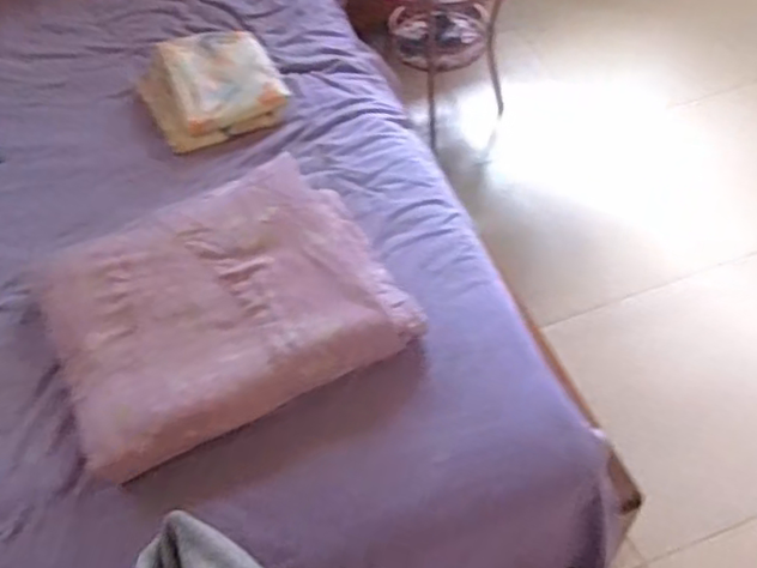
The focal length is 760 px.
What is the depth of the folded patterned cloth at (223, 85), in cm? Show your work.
Edges: (147, 106), (275, 64)
Physical size ≈ 28.5 cm
Size in the image = √((275 − 147)² + (106 − 64)²) = 135 px
Depth = focal length × physical size / size in the image = 760 × 28.5 / 135 = 160.4 cm
